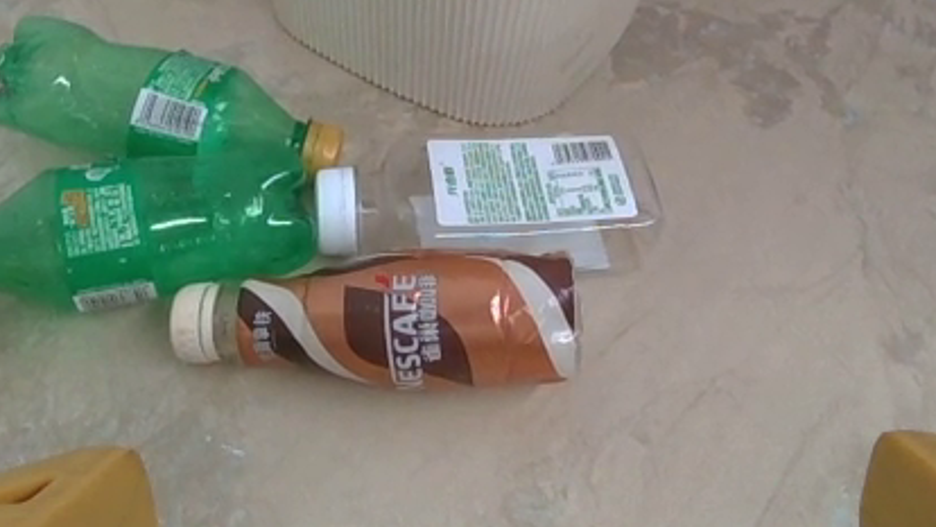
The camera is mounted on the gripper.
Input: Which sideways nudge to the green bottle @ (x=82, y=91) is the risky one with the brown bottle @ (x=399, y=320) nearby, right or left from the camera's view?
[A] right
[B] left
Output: A
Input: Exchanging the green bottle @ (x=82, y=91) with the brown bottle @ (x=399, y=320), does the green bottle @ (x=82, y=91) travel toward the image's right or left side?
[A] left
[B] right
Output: B
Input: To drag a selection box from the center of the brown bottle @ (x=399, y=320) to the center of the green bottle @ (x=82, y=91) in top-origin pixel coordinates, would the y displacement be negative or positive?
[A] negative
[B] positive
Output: A
